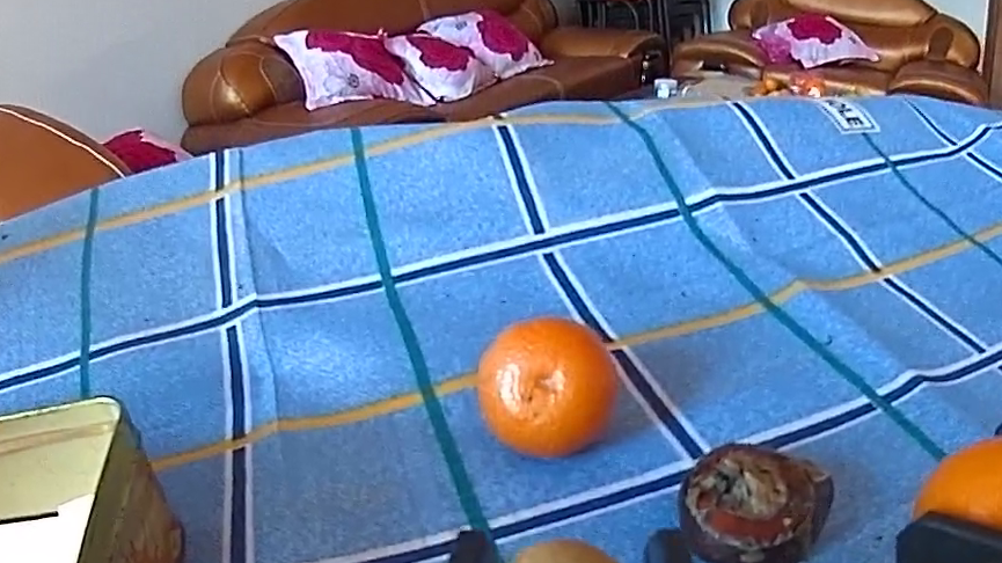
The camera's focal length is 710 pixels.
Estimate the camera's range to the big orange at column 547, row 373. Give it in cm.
22.3 centimeters
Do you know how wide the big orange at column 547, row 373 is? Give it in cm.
4.5 centimeters
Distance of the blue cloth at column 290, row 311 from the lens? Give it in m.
0.299 meters
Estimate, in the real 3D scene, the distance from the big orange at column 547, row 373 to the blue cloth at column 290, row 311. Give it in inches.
5.6 inches
